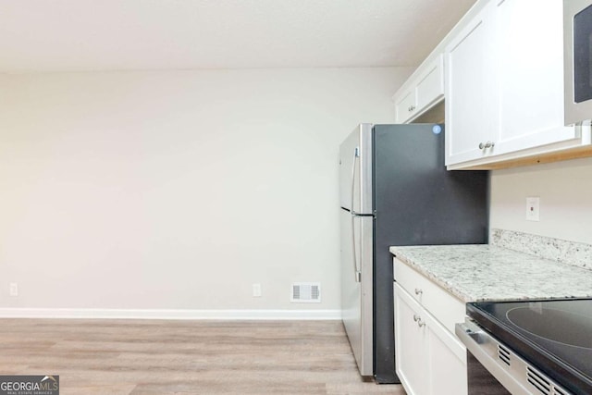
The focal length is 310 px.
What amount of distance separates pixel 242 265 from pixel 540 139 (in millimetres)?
2552

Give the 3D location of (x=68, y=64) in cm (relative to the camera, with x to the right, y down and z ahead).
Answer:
(-215, -126, 291)

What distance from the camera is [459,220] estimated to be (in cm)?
196

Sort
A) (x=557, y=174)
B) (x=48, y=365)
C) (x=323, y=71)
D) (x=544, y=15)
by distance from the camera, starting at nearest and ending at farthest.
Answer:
(x=544, y=15) < (x=557, y=174) < (x=48, y=365) < (x=323, y=71)

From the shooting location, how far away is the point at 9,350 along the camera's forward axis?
8.12 ft

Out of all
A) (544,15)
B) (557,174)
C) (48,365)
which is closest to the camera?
(544,15)

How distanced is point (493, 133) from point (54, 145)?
3.75 m

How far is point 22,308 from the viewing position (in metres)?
3.11

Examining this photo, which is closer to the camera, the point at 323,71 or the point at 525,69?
the point at 525,69

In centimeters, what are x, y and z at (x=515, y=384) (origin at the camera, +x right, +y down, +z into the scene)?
(54, 46, 76)

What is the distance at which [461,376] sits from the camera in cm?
116

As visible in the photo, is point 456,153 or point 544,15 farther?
point 456,153

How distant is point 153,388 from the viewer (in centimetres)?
197

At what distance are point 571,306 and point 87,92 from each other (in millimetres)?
3902

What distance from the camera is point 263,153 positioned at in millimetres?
3037

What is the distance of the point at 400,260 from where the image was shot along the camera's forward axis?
1808 millimetres

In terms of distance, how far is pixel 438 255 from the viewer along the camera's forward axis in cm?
168

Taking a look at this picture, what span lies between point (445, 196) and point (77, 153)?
11.1 ft

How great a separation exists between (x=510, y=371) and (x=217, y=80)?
3076 millimetres

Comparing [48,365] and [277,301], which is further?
[277,301]

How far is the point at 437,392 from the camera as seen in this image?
53.2 inches

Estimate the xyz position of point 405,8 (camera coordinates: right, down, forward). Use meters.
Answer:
(0.74, -1.27, 2.06)

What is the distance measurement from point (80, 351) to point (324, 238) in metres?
2.24
